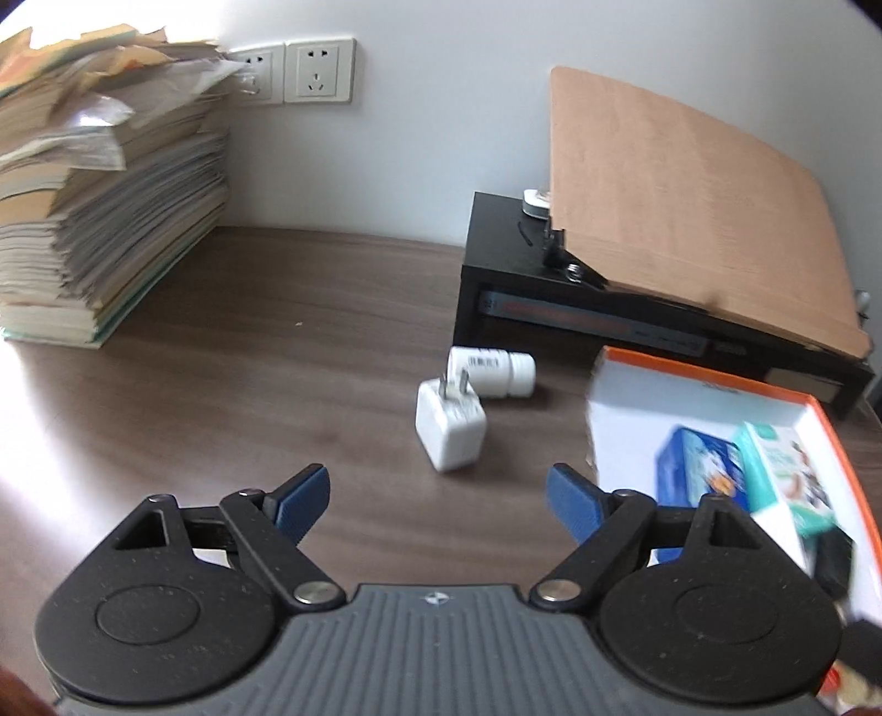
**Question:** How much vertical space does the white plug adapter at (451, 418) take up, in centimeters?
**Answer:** 4

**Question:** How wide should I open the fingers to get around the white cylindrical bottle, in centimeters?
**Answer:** 3

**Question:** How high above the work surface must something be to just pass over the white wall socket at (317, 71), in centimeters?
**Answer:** 23

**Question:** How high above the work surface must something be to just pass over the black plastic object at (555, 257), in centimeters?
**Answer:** 10

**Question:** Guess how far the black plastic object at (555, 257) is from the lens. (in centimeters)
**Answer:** 26

